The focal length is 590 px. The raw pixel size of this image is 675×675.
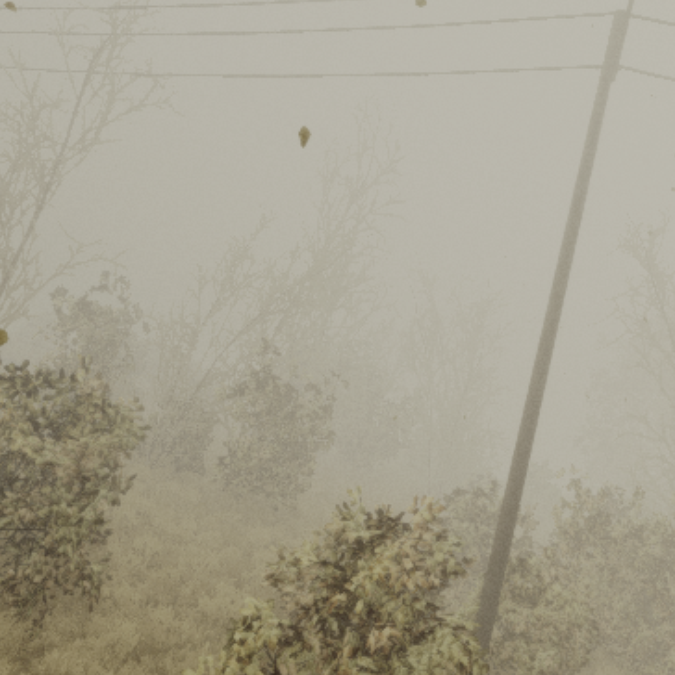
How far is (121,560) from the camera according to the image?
37.4ft

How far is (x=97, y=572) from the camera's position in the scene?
33.3 ft

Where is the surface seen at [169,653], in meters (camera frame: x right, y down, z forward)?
(-2.16, 4.12, 8.72)

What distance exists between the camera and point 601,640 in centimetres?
1283

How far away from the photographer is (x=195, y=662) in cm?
881

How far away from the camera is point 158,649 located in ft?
29.7

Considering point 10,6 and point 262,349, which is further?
point 262,349

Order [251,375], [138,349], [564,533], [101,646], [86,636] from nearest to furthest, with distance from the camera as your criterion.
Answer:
[101,646], [86,636], [564,533], [251,375], [138,349]

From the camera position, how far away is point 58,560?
875cm

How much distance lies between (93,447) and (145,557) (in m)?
3.58

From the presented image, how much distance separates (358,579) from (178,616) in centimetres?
488

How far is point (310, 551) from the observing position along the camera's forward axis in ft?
23.7

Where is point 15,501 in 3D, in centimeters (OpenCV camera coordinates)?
(-422, 210, 866)

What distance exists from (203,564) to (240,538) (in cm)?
211

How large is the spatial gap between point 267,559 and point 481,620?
16.9ft

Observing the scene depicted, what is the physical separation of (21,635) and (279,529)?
7159 millimetres

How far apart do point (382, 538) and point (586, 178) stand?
7049 mm

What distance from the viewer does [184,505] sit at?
15.9 metres

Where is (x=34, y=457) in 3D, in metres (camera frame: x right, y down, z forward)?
(-3.96, 1.51, 8.52)

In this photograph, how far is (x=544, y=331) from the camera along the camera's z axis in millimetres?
9844

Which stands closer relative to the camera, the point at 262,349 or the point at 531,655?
the point at 531,655

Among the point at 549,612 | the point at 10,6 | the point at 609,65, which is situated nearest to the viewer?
the point at 10,6

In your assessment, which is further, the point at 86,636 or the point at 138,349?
the point at 138,349
